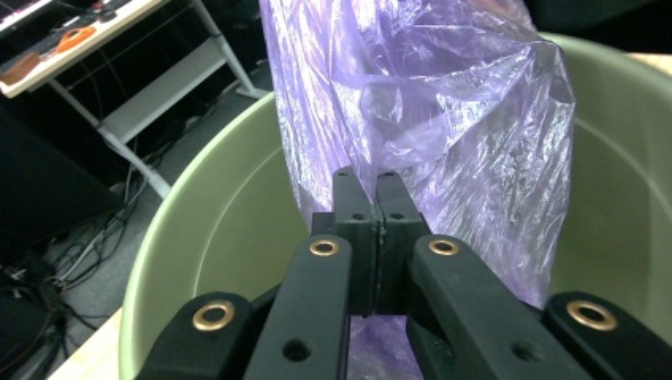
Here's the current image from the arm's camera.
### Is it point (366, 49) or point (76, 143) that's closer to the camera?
Point (366, 49).

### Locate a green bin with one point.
(206, 238)

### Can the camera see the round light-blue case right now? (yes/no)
No.

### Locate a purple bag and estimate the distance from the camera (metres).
(444, 103), 0.11m

